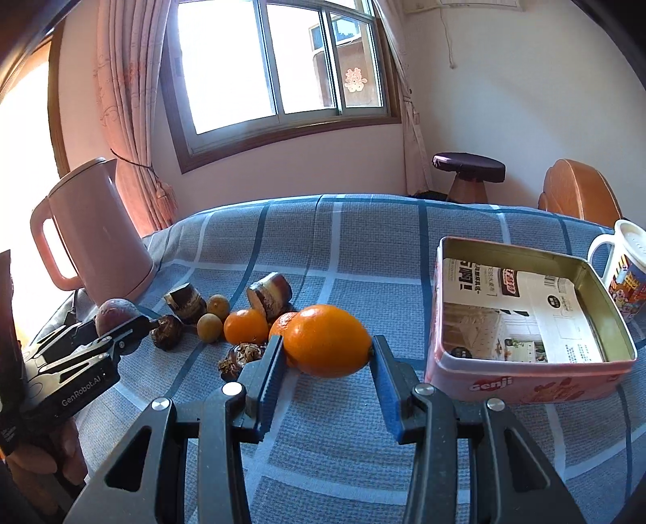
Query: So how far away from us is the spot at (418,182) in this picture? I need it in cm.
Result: approximately 213.4 centimeters
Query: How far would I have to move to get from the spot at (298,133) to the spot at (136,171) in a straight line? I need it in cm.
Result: approximately 90.1 centimeters
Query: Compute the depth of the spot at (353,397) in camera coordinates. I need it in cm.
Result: approximately 16.3 centimeters
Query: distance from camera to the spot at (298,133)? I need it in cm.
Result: approximately 123.9 centimeters
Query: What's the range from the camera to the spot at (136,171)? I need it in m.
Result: approximately 0.677 meters
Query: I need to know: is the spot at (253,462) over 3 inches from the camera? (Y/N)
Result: Y
